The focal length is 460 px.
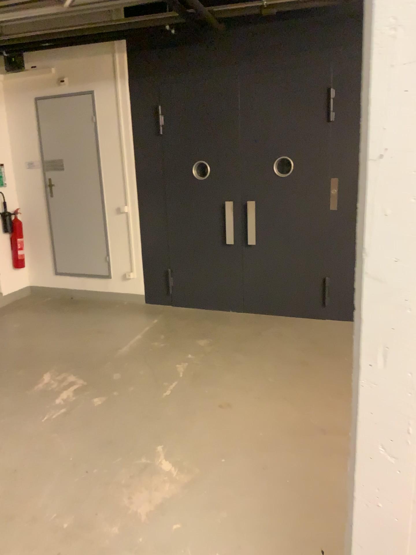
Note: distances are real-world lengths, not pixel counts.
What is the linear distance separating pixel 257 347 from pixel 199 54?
295cm

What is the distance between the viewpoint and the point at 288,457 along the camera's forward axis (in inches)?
99.1

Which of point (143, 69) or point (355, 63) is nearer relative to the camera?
point (355, 63)

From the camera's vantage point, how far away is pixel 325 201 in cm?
450

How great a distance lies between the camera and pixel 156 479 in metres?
2.37

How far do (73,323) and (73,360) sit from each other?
101 centimetres

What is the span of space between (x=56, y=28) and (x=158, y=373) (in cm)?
325

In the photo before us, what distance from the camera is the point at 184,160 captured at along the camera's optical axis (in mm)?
4957

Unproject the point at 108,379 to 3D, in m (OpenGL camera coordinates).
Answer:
(-0.76, -0.83, -3.55)

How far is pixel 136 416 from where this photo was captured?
2996 millimetres

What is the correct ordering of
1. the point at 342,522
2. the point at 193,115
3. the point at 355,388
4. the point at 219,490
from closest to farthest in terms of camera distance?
the point at 355,388 < the point at 342,522 < the point at 219,490 < the point at 193,115

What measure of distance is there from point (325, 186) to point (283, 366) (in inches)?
72.4

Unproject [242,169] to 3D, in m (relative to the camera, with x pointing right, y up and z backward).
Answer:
(0.36, 1.04, -4.73)

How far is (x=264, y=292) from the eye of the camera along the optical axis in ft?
16.2

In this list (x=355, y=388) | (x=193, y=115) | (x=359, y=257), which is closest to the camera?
(x=359, y=257)

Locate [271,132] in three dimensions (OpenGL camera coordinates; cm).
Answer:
(62, 136, -453)

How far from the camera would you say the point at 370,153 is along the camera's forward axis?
676 millimetres

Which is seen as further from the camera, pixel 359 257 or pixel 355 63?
pixel 355 63

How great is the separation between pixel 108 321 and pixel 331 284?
2348 millimetres

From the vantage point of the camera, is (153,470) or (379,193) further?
(153,470)

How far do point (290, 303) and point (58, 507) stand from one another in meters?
3.18

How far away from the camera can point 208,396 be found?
10.6 ft

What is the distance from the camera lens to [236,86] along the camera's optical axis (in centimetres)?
457
